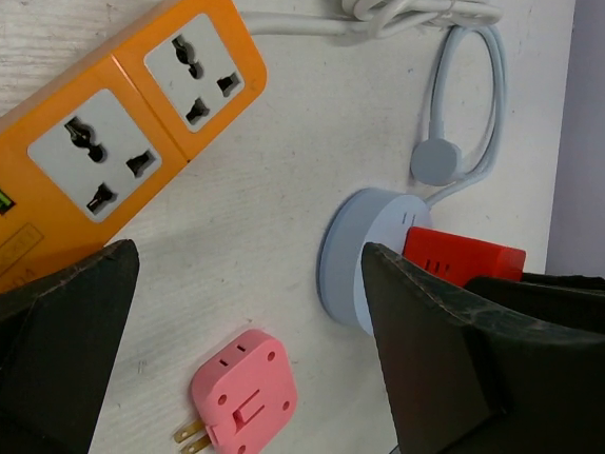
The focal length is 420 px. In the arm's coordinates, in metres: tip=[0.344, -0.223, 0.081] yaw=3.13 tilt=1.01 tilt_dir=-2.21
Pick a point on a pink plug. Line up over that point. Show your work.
Pink plug: pixel (244, 391)
Going straight down, the gripper lands at: (163, 228)
Gap right in the image ≈ 0.038 m
Gap up in the image ≈ -0.093 m
Image right, in the arm's axes = (cos(yaw), sin(yaw)) = (cos(3.13), sin(3.13)) = (-1.000, 0.012)
Image up, in the arm's axes = (-sin(yaw), cos(yaw)) = (-0.012, -1.000)
Move = gap right · image right + gap up · image up = 0.038 · (-1.000, 0.012) + (-0.093) · (-0.012, -1.000) = (-0.037, 0.093) m
New position = tip + move = (0.344, -0.223) + (-0.037, 0.093) = (0.307, -0.130) m
Length of the move = √((-0.037)² + 0.093²) = 0.100 m
Lined up before moving (within 0.02 m)? 0.100 ≥ 0.02, so no
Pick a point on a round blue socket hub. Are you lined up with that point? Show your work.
Round blue socket hub: pixel (379, 216)
Going straight down, the gripper lands at: (163, 228)
Gap right in the image ≈ 0.136 m
Gap up in the image ≈ -0.005 m, after correcting for the viewing angle (in raw pixels, the point is above the landing spot)
Image right, in the arm's axes = (cos(yaw), sin(yaw)) = (cos(3.13), sin(3.13)) = (-1.000, 0.012)
Image up, in the arm's axes = (-sin(yaw), cos(yaw)) = (-0.012, -1.000)
Move = gap right · image right + gap up · image up = 0.136 · (-1.000, 0.012) + (-0.005) · (-0.012, -1.000) = (-0.136, 0.007) m
New position = tip + move = (0.344, -0.223) + (-0.136, 0.007) = (0.208, -0.216) m
Length of the move = √((-0.136)² + 0.007²) = 0.136 m
Lined up (within 0.02 m)? 0.136 ≥ 0.02, so no
